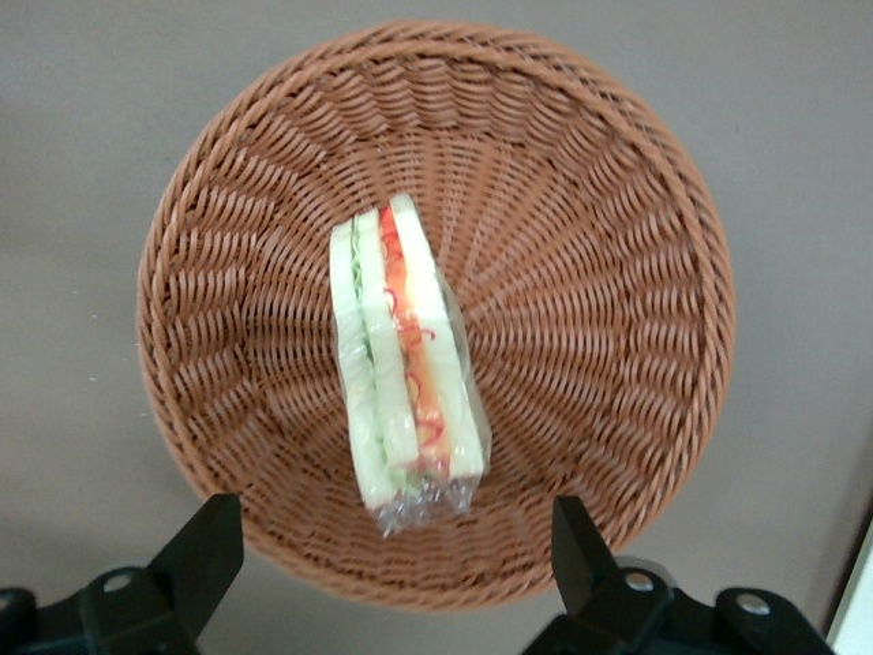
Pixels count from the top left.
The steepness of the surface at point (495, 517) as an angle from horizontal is 58 degrees.
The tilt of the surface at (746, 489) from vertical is 90 degrees.
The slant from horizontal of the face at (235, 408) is 61 degrees.
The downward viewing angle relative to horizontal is 81 degrees.
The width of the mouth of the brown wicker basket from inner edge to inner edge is 0.272 metres.
